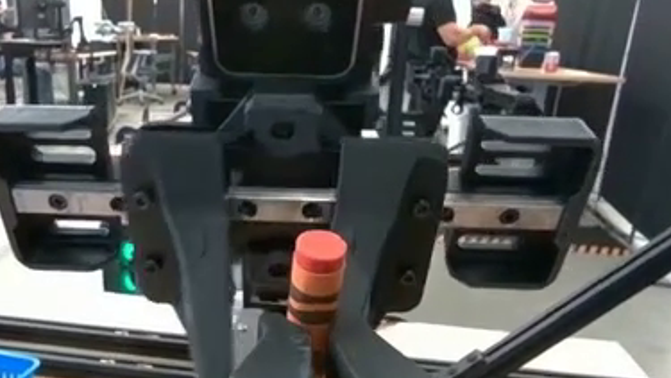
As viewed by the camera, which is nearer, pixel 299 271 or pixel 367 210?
pixel 299 271

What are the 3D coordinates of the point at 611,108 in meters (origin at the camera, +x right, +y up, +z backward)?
(1.826, 0.526, -4.194)

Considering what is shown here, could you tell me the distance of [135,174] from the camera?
15.8 centimetres

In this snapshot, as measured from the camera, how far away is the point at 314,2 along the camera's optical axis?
16.5 cm

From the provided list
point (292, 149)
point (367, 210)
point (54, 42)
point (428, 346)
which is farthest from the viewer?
point (54, 42)

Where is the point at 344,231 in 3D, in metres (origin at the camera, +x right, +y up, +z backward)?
(0.002, -0.011, -0.148)

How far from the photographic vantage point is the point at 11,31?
15.755 feet

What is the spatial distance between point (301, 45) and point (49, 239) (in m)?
0.109

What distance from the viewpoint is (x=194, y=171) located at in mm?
154

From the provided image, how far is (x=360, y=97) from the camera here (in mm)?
182

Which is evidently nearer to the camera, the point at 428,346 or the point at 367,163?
the point at 367,163

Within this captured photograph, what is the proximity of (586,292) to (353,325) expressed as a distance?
1.426 feet

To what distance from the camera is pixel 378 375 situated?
77 mm

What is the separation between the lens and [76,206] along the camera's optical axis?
6.95 inches

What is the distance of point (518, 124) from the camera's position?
18.0cm

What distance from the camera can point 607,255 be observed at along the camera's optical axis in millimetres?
3530

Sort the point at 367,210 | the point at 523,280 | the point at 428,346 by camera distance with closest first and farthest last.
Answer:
the point at 367,210
the point at 523,280
the point at 428,346

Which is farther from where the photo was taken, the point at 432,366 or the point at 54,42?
the point at 54,42

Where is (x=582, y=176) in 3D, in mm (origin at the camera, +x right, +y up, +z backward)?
(72, 3, -181)

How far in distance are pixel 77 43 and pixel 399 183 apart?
209.66 inches

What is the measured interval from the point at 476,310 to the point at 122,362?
7.726ft

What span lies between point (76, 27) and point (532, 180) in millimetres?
5332

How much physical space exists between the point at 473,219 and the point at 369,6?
0.072 metres
